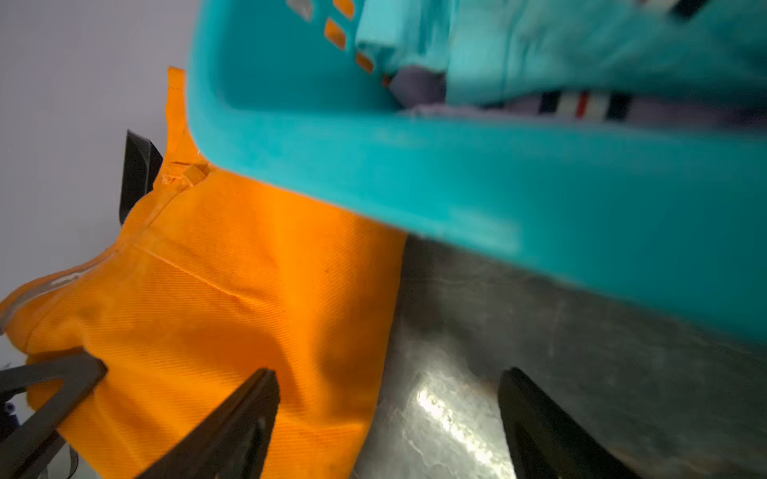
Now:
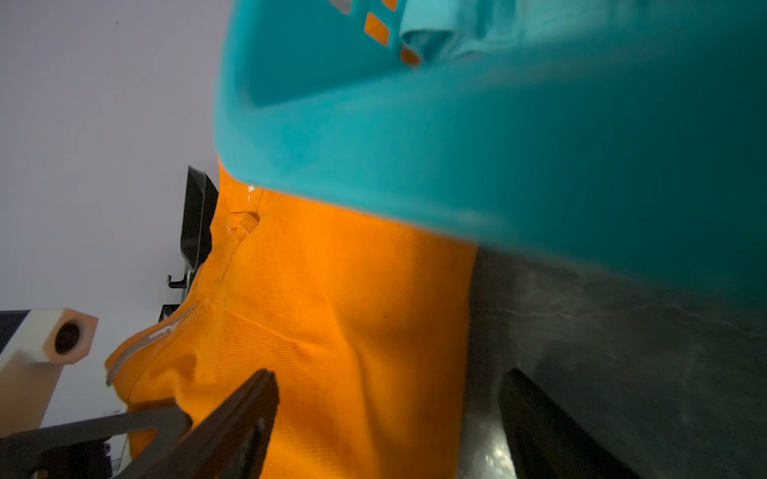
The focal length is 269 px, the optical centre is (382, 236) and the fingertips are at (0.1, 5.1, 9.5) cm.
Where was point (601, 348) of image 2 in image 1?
[504, 307]
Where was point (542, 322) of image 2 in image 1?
[464, 287]
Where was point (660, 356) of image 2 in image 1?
[539, 311]
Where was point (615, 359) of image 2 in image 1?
[512, 314]
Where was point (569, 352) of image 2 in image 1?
[481, 309]
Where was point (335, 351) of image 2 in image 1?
[281, 306]
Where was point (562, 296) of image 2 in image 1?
[479, 268]
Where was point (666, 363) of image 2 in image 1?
[543, 315]
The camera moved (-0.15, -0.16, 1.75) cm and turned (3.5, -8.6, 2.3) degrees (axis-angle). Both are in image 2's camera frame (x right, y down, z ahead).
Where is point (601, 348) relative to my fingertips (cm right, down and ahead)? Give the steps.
Match in image 1: (504, 307)
Lens distortion: small
Without the rotation = (504, 307) rotated by (-3.5, 8.6, -2.3) degrees = (563, 326)
Shift in x = 563 - 601 = -38 px
Pixels from centre = 563 - 382 = 181 px
Depth = (focal length * move right - pixels from centre * move ahead) / shift = (269 * (-0.15) - 181 * 1.75) / (-38) = (-40.35 - 316.75) / (-38) = -357.1 / (-38) = 9.4 cm
Right of the camera ≈ 7.7 cm
Down from the camera ≈ 3.7 cm
Offset = (right, down, depth) - fingertips = (7.7, 3.7, 9.4) - (0.1, 5.1, 9.5) = (7.6, -1.4, -0.1) cm
Would closing now pinch that exact spot? no
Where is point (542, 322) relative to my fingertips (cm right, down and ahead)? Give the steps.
Match in image 1: (464, 287)
Lens distortion: small
Without the rotation = (464, 287) rotated by (-3.5, 8.6, -2.3) degrees = (515, 304)
Shift in x = 515 - 542 = -27 px
Pixels from centre = 515 - 382 = 133 px
Depth = (focal length * move right - pixels from centre * move ahead) / shift = (269 * (-0.15) - 133 * 1.75) / (-27) = (-40.35 - 232.75) / (-27) = -273.1 / (-27) = 10.1 cm
Right of the camera ≈ 6.0 cm
Down from the camera ≈ 3.0 cm
Offset = (right, down, depth) - fingertips = (6.0, 3.0, 10.1) - (0.1, 5.1, 9.5) = (5.9, -2.1, 0.6) cm
Would closing now pinch that exact spot? no
